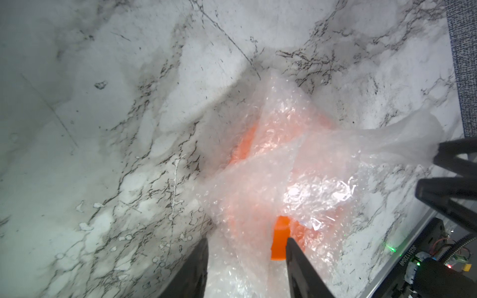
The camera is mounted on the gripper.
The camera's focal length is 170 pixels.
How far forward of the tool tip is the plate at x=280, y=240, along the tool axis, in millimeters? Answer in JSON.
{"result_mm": 45}

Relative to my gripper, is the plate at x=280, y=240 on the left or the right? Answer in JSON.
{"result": "right"}

